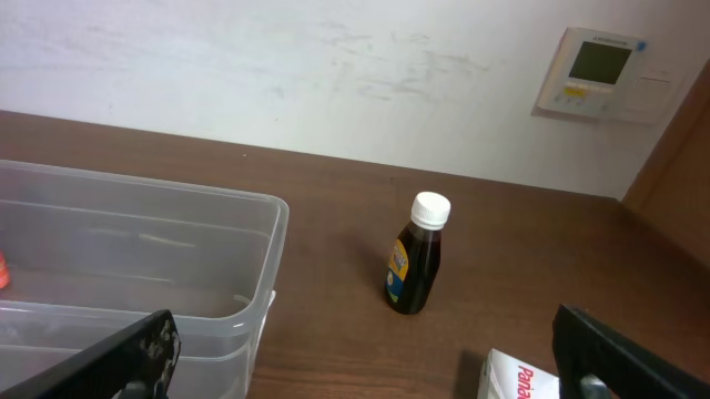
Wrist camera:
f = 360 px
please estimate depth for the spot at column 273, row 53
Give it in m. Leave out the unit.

0.554

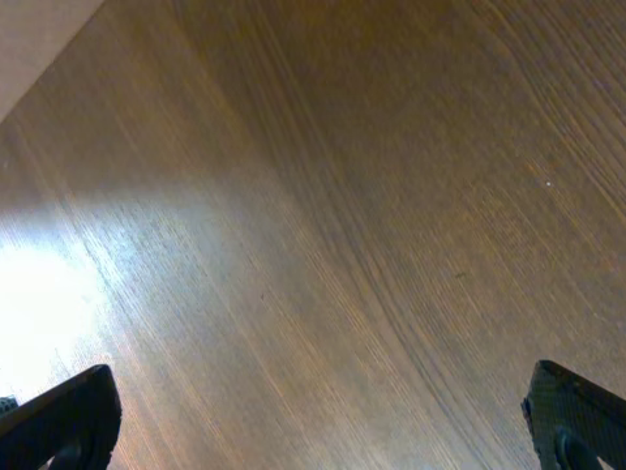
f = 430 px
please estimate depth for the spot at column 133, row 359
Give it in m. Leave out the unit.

0.394

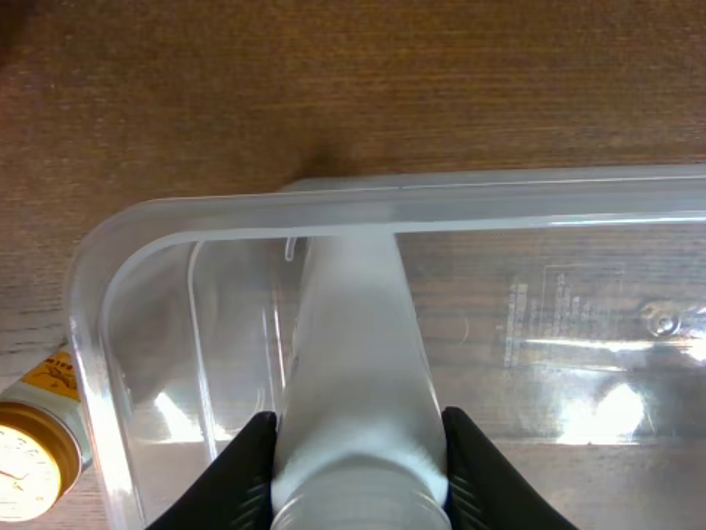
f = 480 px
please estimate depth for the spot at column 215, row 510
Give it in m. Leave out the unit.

0.060

